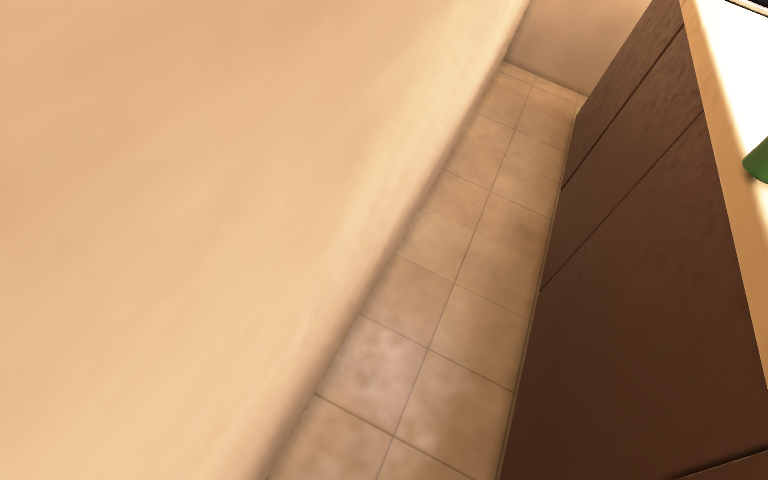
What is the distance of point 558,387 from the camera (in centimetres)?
109.4

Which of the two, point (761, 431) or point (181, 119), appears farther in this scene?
point (761, 431)

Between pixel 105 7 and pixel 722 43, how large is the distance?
57.27 inches

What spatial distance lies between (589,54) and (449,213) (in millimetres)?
1686

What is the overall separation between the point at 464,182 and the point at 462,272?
1.733ft

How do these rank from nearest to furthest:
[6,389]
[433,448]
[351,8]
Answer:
[6,389]
[351,8]
[433,448]

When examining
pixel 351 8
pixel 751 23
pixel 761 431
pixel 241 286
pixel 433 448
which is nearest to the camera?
pixel 351 8

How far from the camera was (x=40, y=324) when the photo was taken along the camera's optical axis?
14.8 centimetres

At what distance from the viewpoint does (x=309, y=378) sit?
95.6 cm

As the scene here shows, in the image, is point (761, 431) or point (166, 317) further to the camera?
point (761, 431)

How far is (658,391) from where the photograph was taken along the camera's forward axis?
724mm

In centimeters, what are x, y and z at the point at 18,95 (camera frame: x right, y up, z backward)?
(-8.9, 3.5, -10.7)

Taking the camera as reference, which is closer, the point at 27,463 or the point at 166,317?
the point at 27,463

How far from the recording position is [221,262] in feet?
0.854

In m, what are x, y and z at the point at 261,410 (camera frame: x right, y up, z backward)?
(-0.168, -0.233, -0.599)

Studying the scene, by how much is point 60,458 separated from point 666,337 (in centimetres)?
86.5

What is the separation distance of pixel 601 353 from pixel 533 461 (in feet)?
1.012

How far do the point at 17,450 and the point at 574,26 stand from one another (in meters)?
3.125

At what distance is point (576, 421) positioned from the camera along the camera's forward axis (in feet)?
3.058

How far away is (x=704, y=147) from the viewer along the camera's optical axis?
95.9 cm

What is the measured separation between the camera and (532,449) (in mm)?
1070

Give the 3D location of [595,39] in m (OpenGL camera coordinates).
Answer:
(1.283, 1.216, -2.658)

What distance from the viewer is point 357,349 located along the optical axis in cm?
135.4
